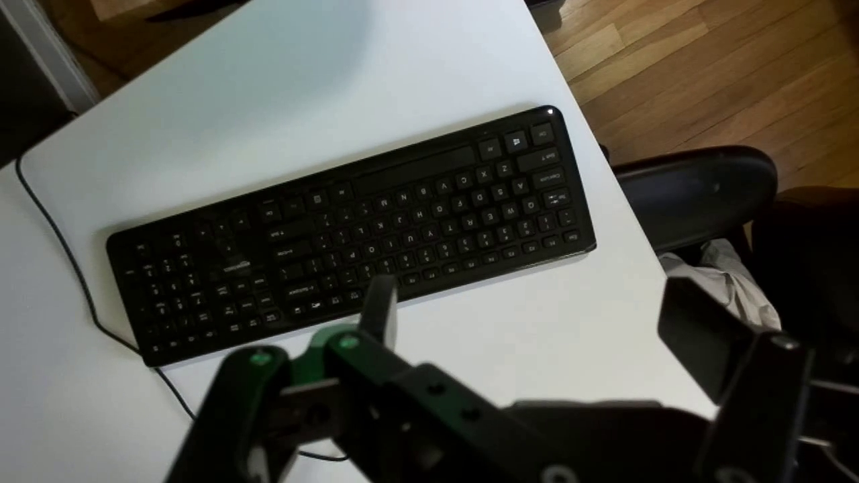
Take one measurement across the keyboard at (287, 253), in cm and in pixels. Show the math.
True size ~ 45.4 cm
Edges: (122, 299), (578, 175)
Size in the image = sqrt((578 - 122)**2 + (299 - 175)**2) = 473 px
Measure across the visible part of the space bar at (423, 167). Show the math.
True size ~ 11.4 cm
Edges: (354, 188), (474, 153)
Size in the image = sqrt((474 - 354)**2 + (188 - 153)**2) = 125 px
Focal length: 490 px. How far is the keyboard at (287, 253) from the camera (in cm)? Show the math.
Depth = focal length * true size / size in the image = 490 * 45.4 / 473 = 47.0 cm
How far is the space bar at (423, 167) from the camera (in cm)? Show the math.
Depth = focal length * true size / size in the image = 490 * 11.4 / 125 = 44.7 cm
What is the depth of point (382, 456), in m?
0.099
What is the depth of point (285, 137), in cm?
46.7
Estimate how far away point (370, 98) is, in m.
0.456
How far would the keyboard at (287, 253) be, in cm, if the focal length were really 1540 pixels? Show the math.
Depth = focal length * true size / size in the image = 1540 * 45.4 / 473 = 147.8 cm
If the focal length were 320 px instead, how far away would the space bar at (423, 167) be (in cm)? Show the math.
Depth = focal length * true size / size in the image = 320 * 11.4 / 125 = 29.2 cm
